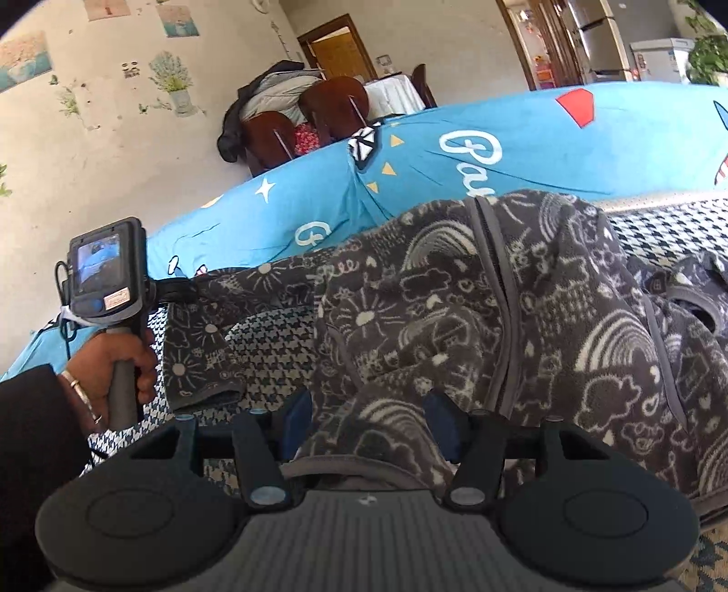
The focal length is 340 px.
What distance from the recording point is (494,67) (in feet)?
9.676

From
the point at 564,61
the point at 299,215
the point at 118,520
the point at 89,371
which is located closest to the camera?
the point at 118,520

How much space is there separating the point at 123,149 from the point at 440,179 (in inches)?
58.27

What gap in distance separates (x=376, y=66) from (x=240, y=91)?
2863 millimetres

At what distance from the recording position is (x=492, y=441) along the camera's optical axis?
0.247 ft

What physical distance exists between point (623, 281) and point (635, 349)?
69 mm

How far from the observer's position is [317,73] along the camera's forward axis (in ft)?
4.834

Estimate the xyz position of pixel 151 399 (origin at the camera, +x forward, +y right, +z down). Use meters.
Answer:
(0.275, -0.209, 0.081)

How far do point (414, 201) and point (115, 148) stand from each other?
4.744 ft

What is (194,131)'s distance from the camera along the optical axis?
1483 mm

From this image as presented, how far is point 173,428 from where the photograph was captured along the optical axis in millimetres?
76

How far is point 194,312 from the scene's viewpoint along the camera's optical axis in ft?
1.083

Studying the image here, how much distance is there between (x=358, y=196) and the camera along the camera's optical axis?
0.504 meters

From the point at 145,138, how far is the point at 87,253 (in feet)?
4.890

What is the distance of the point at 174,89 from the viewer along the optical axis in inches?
52.15

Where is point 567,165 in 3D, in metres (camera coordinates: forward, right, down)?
(0.371, 0.274, -0.206)

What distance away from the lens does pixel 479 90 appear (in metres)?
3.163

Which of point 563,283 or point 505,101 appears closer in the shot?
point 563,283

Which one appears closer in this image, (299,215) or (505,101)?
(505,101)

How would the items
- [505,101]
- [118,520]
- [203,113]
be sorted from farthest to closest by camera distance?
[203,113]
[505,101]
[118,520]

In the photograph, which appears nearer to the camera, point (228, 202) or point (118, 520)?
point (118, 520)

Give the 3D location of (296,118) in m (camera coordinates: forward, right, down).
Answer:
(1.593, -0.383, -1.077)

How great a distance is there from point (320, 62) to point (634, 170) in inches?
178.88
